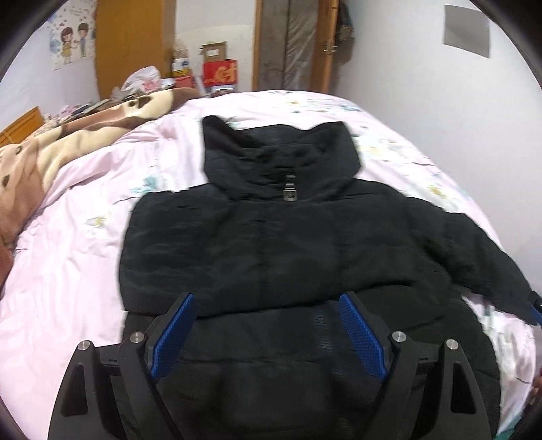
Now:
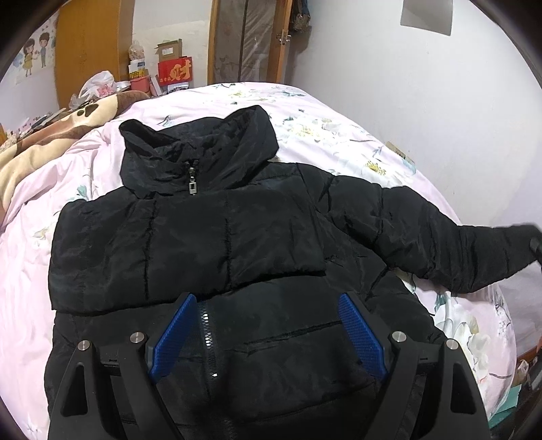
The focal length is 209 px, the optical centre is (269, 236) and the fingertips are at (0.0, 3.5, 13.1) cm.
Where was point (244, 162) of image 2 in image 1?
[337, 177]
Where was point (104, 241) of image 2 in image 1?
[206, 240]
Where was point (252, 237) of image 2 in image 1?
[363, 249]
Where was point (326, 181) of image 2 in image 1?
[403, 202]
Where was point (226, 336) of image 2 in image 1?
[340, 339]
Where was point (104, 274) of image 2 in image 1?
[210, 276]
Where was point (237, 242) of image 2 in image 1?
[351, 252]
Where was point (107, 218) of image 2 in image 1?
[212, 216]
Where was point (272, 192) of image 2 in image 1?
[372, 209]
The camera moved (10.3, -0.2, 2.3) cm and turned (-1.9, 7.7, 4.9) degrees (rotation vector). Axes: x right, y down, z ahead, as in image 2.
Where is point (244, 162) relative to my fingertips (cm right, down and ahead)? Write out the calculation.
Same point in image 1: (337, 177)
Lens distortion: too large to triangulate
Depth ~ 31.8 cm
Right of the camera ~ -4.0 cm
Down from the camera ~ -11.8 cm
From the fingertips = (right, down, depth) - fingertips = (-4.0, -11.8, 31.8) - (0.0, 3.5, 13.1) = (-4.0, -15.3, 18.7) cm
Is that point where the fingertips would close? no
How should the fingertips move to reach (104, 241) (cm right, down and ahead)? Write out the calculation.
Same point in image 1: (206, 240)
Lens distortion: too large to triangulate
Depth ~ 20.2 cm
Right of the camera ~ -20.7 cm
Down from the camera ~ 0.6 cm
From the fingertips = (right, down, depth) - fingertips = (-20.7, 0.6, 20.2) - (0.0, 3.5, 13.1) = (-20.7, -2.9, 7.1) cm
Is that point where the fingertips would close? no
